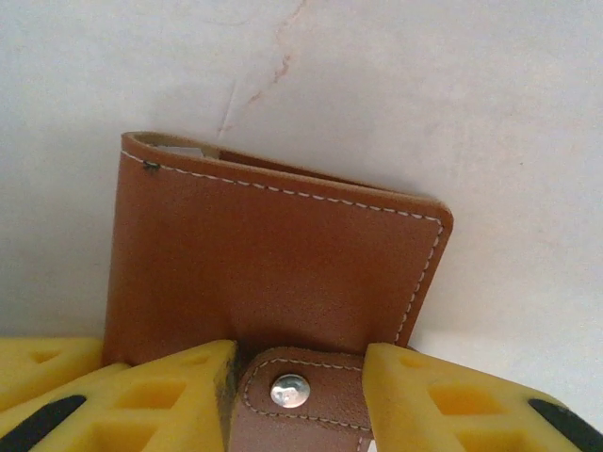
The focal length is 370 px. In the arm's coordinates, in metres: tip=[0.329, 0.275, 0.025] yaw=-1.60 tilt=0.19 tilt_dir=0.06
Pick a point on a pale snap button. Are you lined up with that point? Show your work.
Pale snap button: pixel (289, 393)
Going straight down, the gripper lands at: (305, 358)
Offset right in the image ≈ -0.004 m
Offset up in the image ≈ -0.005 m
Image right, in the arm's axes = (cos(yaw), sin(yaw)) = (cos(-1.60), sin(-1.60)) = (-0.029, -1.000)
Image up, in the arm's axes = (-sin(yaw), cos(yaw)) = (1.000, -0.029)
Move = offset right * image right + offset up * image up = -0.004 * (-0.029, -1.000) + (-0.005) * (1.000, -0.029) = (-0.005, 0.004) m
New position = tip + move = (0.329, 0.275) + (-0.005, 0.004) = (0.324, 0.279) m
Distance to move = sqrt((-0.005)^2 + 0.004^2) = 0.006 m
Lined up (within 0.02 m)? 0.006 < 0.02, so yes
